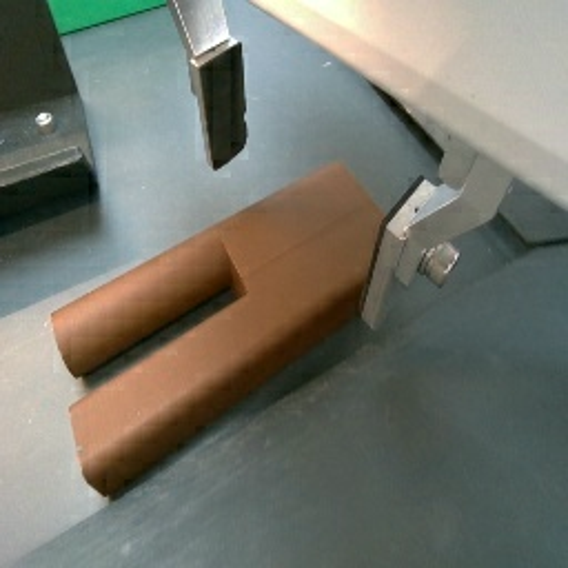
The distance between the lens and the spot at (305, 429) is 0.121 m.
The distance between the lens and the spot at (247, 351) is 0.138 m.
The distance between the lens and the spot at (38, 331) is 0.166 m.
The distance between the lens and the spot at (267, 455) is 0.116 m.
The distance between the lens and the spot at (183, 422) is 0.132 m.
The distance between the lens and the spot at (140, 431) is 0.124 m.
